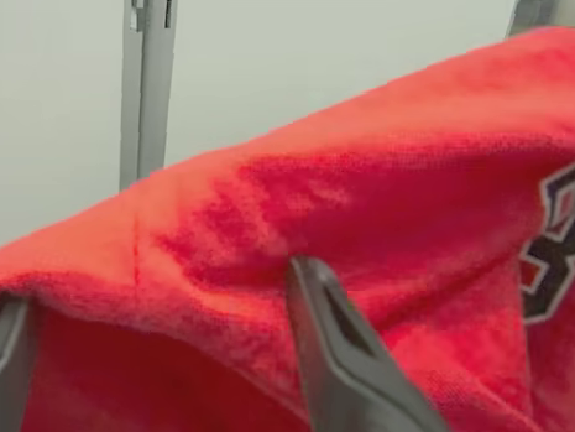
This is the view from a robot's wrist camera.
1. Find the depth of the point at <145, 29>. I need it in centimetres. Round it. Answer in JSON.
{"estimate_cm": 70}
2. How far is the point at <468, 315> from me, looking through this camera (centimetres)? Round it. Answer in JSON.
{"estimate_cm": 13}
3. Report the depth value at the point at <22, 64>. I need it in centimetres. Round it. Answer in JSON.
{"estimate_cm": 58}
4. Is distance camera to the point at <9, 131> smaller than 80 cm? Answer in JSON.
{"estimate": true}
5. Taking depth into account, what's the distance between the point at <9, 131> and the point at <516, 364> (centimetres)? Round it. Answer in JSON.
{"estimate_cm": 59}
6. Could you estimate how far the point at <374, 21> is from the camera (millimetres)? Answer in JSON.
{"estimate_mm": 1031}
